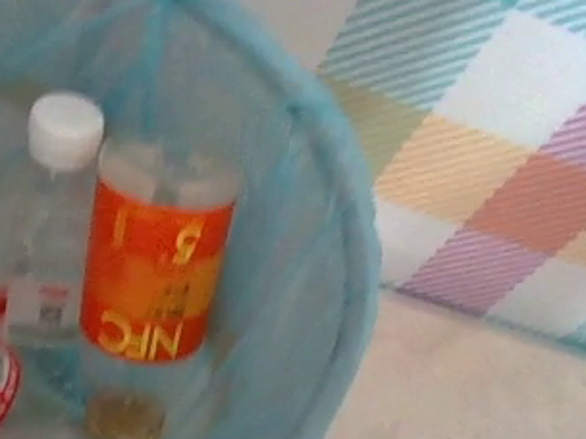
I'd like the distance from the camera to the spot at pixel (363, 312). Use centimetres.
Approximately 24.4 cm.
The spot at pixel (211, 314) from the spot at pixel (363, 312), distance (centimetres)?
Around 10.7 cm.
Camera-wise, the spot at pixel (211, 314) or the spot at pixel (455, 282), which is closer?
The closer one is the spot at pixel (211, 314).
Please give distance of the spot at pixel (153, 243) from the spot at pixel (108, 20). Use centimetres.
approx 9.9 cm
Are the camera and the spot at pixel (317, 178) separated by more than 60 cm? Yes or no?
no
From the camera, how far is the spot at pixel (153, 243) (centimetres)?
29.5 cm, roughly.
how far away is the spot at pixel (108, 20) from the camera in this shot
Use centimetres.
The depth is 32.0 cm.
